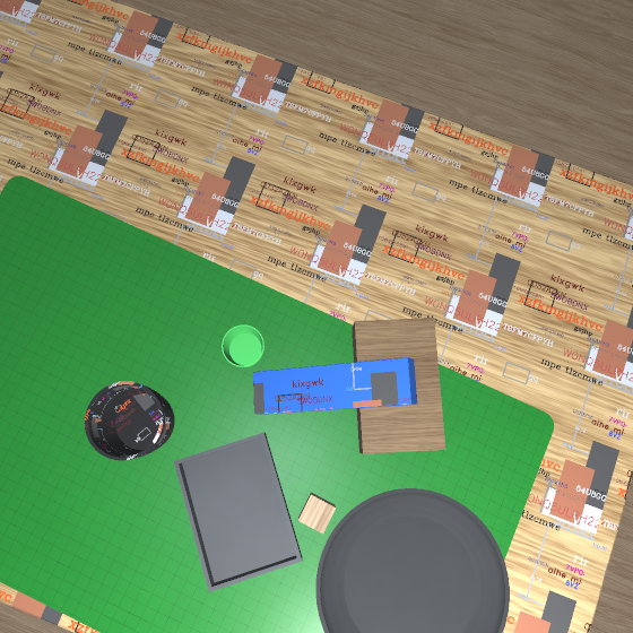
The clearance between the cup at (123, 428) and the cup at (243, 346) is 0.076 metres.
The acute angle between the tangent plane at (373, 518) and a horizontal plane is 22°.
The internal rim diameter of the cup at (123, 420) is 0.070 metres.
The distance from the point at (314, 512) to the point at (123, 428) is 0.224 metres.
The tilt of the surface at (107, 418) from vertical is 5°.
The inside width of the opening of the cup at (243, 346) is 0.043 metres.
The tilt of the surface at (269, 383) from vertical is 66°.
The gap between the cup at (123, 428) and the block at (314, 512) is 0.159 metres.
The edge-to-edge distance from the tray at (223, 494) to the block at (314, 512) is 0.008 metres.
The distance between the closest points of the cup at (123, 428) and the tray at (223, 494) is 0.021 metres.
